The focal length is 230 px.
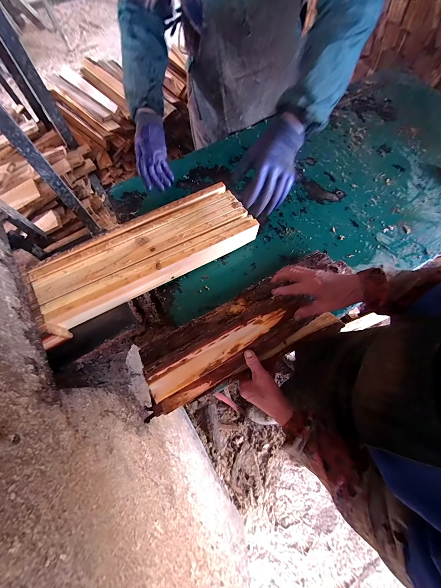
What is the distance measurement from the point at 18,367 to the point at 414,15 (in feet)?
5.17

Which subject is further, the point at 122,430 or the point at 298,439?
the point at 122,430

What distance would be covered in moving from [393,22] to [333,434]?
1444 mm

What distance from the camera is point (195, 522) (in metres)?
0.61

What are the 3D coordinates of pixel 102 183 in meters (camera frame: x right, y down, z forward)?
(-0.689, -0.643, 1.345)

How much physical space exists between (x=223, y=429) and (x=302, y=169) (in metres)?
1.22

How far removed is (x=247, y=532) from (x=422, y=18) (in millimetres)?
2134

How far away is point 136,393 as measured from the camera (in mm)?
712

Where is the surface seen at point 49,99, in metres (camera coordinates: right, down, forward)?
(-0.683, -0.778, 0.921)

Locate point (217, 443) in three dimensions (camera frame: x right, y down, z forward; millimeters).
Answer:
(-14, 755, 1162)

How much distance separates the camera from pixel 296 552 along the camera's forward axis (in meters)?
1.05

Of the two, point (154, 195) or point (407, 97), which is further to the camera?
point (407, 97)

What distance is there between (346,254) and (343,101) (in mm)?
598

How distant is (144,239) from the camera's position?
540 millimetres

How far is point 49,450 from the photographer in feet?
1.06

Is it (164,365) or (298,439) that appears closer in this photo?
(298,439)

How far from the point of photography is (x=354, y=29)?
40.3 cm

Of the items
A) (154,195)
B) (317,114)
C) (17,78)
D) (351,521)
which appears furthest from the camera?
(17,78)

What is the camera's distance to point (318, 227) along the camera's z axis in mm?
645

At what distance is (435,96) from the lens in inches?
30.06

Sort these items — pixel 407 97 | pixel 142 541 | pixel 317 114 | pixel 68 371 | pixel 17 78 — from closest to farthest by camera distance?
pixel 142 541 → pixel 317 114 → pixel 68 371 → pixel 407 97 → pixel 17 78

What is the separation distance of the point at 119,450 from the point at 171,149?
167.0cm

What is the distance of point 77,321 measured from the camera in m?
0.53
